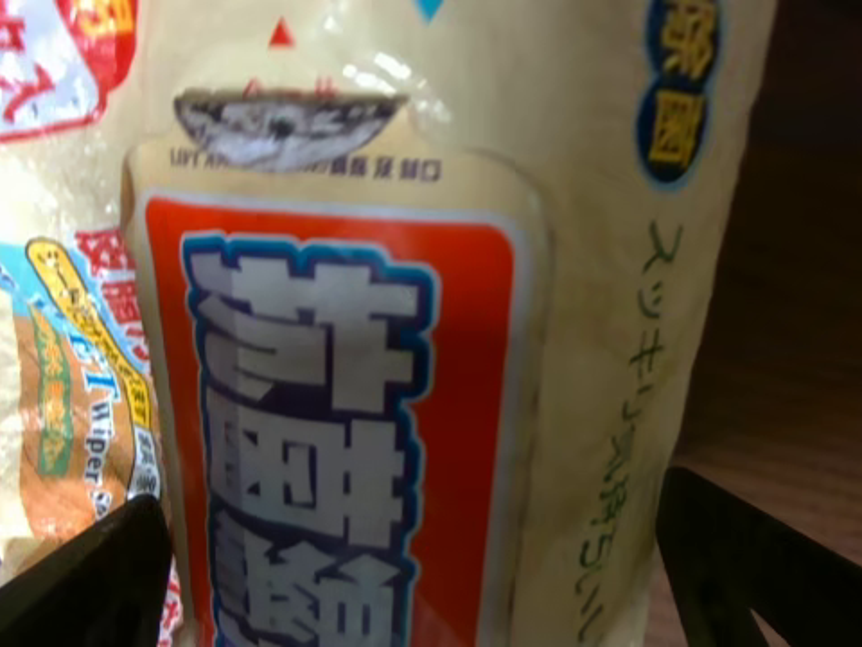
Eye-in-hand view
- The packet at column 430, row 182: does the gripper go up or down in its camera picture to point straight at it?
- up
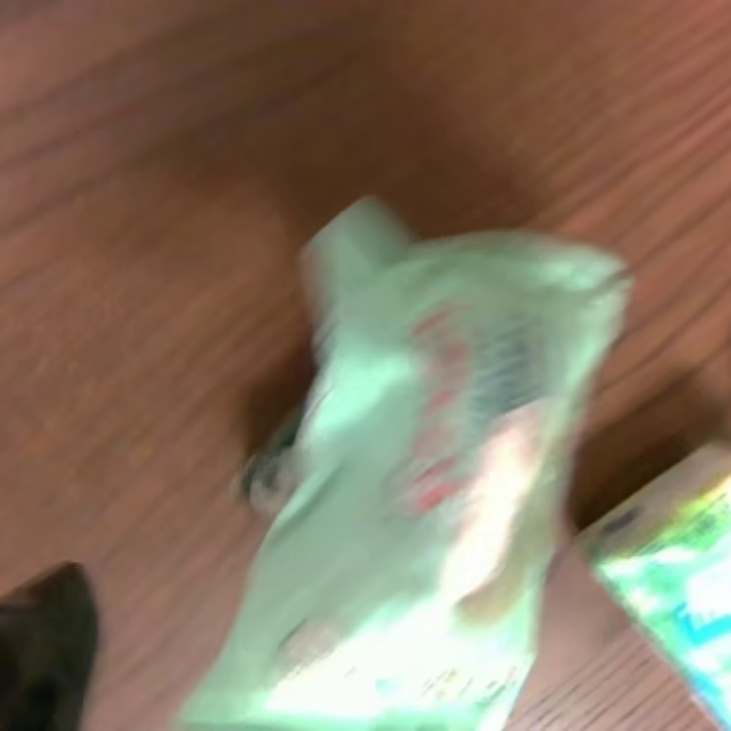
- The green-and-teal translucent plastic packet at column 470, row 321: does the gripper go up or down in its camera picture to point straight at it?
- up
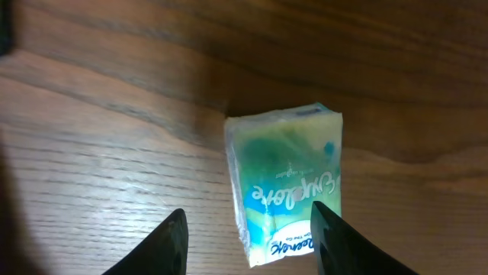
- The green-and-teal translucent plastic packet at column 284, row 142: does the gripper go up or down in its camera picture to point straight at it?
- up
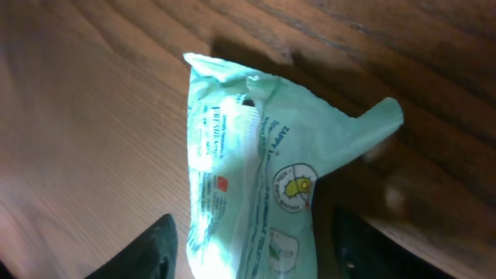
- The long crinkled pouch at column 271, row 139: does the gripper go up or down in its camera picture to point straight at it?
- up
